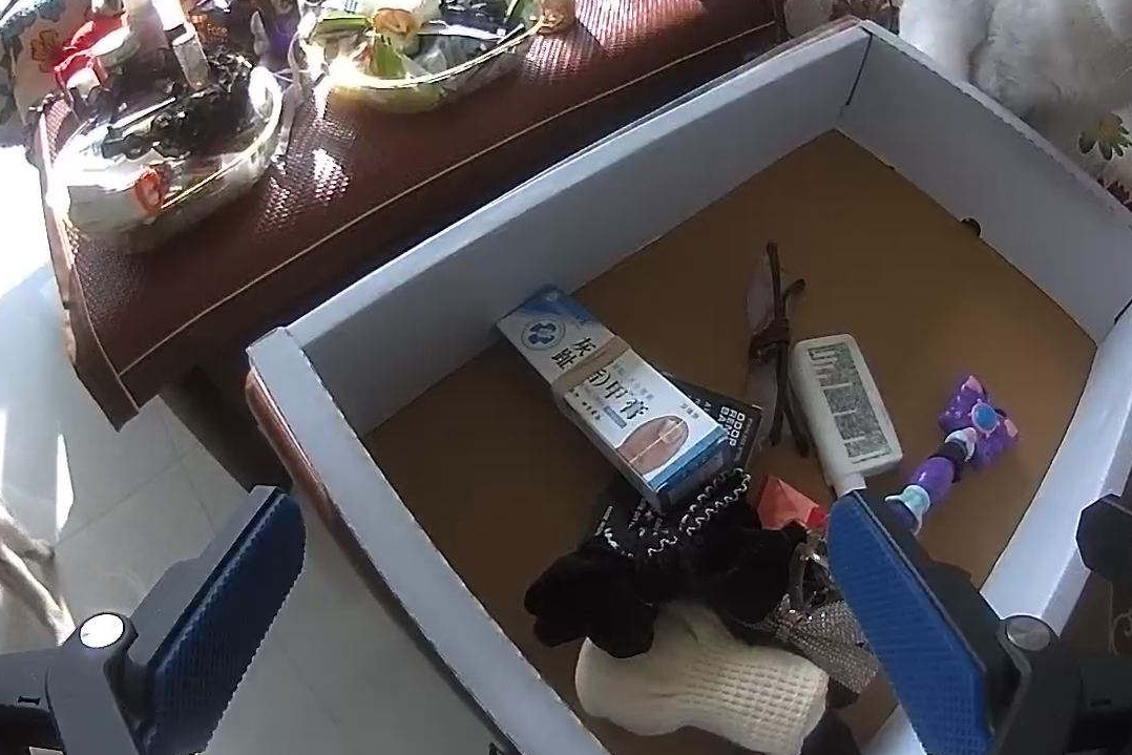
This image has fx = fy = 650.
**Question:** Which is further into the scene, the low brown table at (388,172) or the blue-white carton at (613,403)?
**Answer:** That would be the low brown table.

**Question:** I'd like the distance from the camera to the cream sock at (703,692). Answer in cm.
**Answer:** About 22.0 centimetres from the camera.

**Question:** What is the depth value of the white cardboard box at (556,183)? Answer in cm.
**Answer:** It's roughly 31.3 centimetres from the lens.

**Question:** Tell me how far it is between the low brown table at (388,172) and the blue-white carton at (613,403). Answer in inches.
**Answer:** It comes to 14.7 inches.

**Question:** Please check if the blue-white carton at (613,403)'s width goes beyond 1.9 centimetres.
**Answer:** Yep

